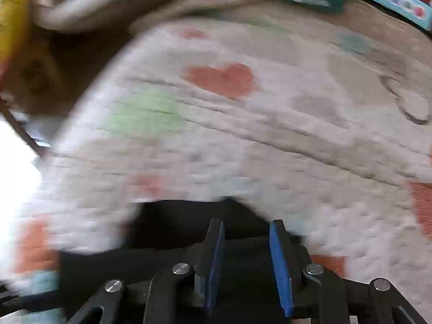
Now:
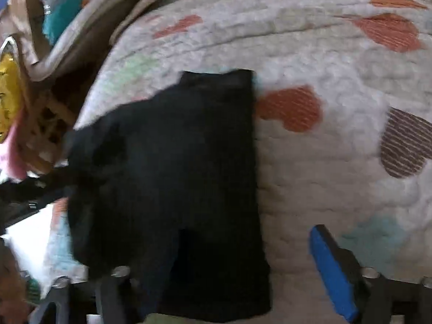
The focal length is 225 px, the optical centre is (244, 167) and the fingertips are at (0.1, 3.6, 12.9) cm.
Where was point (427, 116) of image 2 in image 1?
[415, 308]
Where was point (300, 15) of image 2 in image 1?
[370, 157]
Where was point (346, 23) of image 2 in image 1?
[403, 186]
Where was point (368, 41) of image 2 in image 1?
[411, 216]
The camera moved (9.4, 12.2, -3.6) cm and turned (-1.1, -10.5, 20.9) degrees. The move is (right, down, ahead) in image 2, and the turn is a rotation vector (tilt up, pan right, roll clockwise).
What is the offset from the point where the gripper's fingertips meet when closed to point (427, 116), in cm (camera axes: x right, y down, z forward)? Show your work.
In image 1: (415, 308)
Lens distortion: too large to triangulate
Estimated depth ≈ 15.8 cm
Right of the camera ≈ 17.4 cm
Down from the camera ≈ -4.8 cm
Offset = (right, down, depth) - fingertips = (17.4, -4.8, 15.8) - (0.1, 3.6, 12.9) = (17.3, -8.4, 2.9) cm
Would closing now pinch that exact spot? no
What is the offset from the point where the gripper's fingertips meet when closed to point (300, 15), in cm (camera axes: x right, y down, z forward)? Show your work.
In image 1: (370, 157)
Lens distortion: large, but it mostly cancels out here
Without the rotation = (370, 157) rotated by (1.1, 10.5, -20.9) degrees = (416, 93)
Shift in x = 416 - 300 = 116 px
Pixels from centre = 416 - 244 = 172 px
Depth = (focal length * move right - pixels from centre * move ahead) / shift = (225 * 9.4 - 172 * (-3.6)) / 116 = (2115 - (-619.2)) / 116 = 2734.2 / 116 = 23.6 cm
Right of the camera ≈ 7.2 cm
Down from the camera ≈ -19.6 cm
Offset = (right, down, depth) - fingertips = (7.2, -19.6, 23.6) - (0.1, 3.6, 12.9) = (7.1, -23.2, 10.7) cm
Would closing now pinch that exact spot? no
